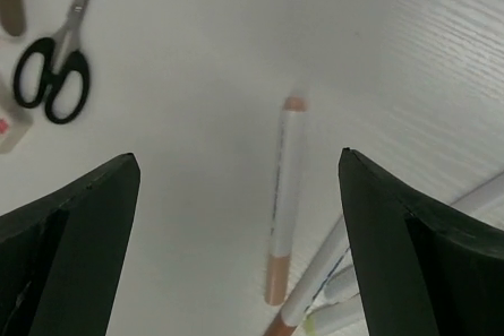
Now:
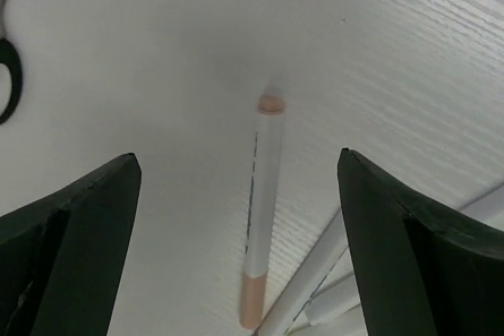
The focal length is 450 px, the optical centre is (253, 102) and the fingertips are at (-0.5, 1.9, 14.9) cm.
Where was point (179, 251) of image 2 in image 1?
[214, 233]
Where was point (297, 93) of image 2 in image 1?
[317, 95]
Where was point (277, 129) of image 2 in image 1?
[300, 125]
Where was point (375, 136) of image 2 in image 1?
[385, 132]
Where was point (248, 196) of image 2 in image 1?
[275, 183]
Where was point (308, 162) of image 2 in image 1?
[327, 154]
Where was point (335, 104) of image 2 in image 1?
[350, 104]
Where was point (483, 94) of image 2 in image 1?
[478, 95]
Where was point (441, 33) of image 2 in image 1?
[439, 43]
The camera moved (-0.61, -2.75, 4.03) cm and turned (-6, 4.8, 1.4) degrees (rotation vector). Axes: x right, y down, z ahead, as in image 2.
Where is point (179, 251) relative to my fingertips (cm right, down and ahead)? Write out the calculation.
Same point in image 1: (214, 233)
Lens distortion: small
With the camera's turn undone = (214, 233) rotated by (6, -4.8, -1.4) degrees = (180, 186)
Shift in y = 186 - 251 = -65 px
Pixels from centre = 186 - 102 = 84 px
Depth = (focal length · move down - pixels from centre · move ahead) / shift = (450 · (-2.75) - 84 · 4.03) / (-65) = (-1237.5 - 338.52) / (-65) = -1576.02 / (-65) = 24.2 cm
Right of the camera = (x - centre x) · depth / focal length = (179 - 253) · 24.2 / 450 = -4.0 cm
Down from the camera = (y - centre y) · depth / focal length = (251 - 102) · 24.2 / 450 = 8.0 cm
From the fingertips = (right, down, depth) - fingertips = (-4.0, 8.0, 24.2) - (-0.5, 1.9, 14.9) = (-3.5, 6.1, 9.3) cm
Between the fingers? no
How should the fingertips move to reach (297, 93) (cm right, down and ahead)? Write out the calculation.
Same point in image 1: (317, 95)
Lens distortion: small
With the camera's turn undone = (317, 95) rotated by (6, -4.8, -1.4) degrees = (278, 47)
Shift in y = 47 - 93 = -46 px
Pixels from centre = 47 - 102 = -55 px
Depth = (focal length · move down - pixels from centre · move ahead) / shift = (450 · (-2.75) - (-55) · 4.03) / (-46) = (-1237.5 - (-221.65)) / (-46) = -1015.85 / (-46) = 22.1 cm
Right of the camera = (x - centre x) · depth / focal length = (297 - 253) · 22.1 / 450 = 2.2 cm
Down from the camera = (y - centre y) · depth / focal length = (93 - 102) · 22.1 / 450 = -0.4 cm
From the fingertips = (right, down, depth) - fingertips = (2.2, -0.4, 22.1) - (-0.5, 1.9, 14.9) = (2.7, -2.3, 7.2) cm
Between the fingers? no
